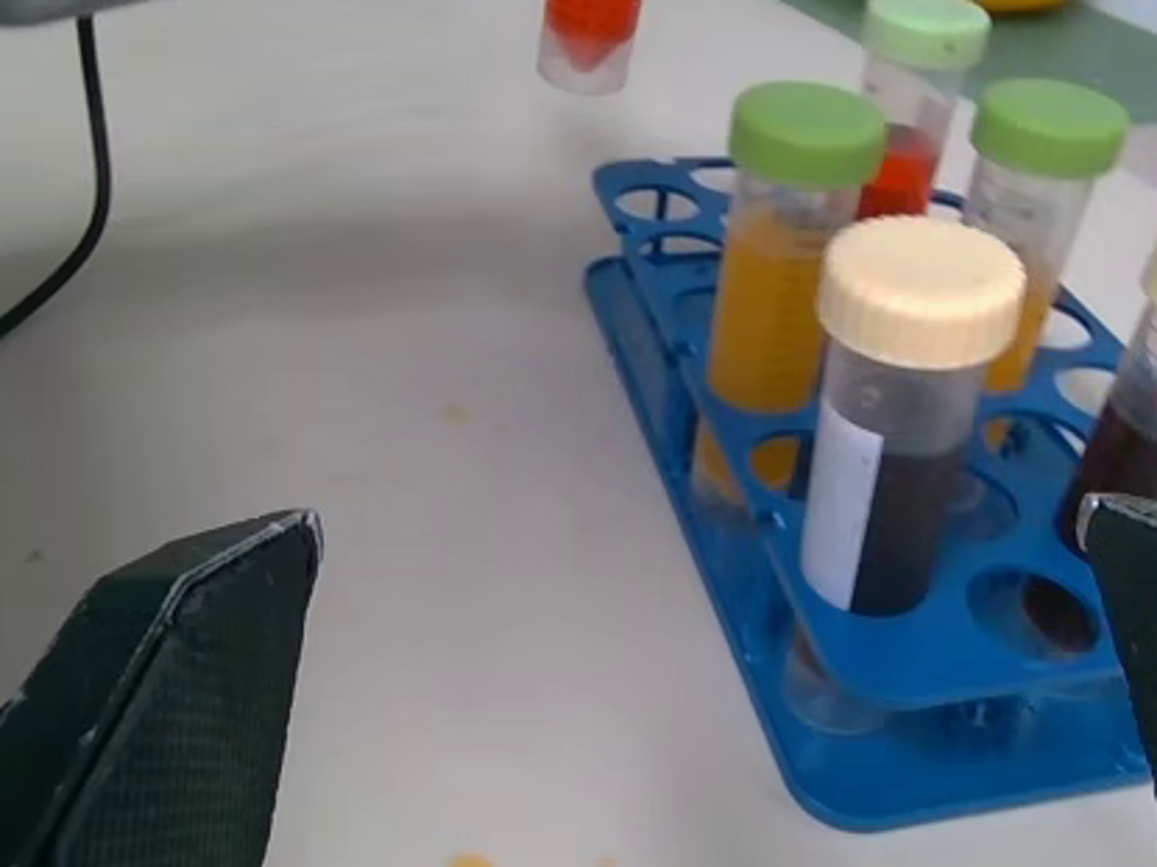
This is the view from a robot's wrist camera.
Prompt: Let's figure out how wide the cream cap at column 924, row 294 is.
1: 58 mm
2: 33 mm
Response: 2

Prompt: The green cap at column 1046, row 126 or the cream cap at column 924, row 294, which one's closer?
1: the green cap
2: the cream cap
Response: 2

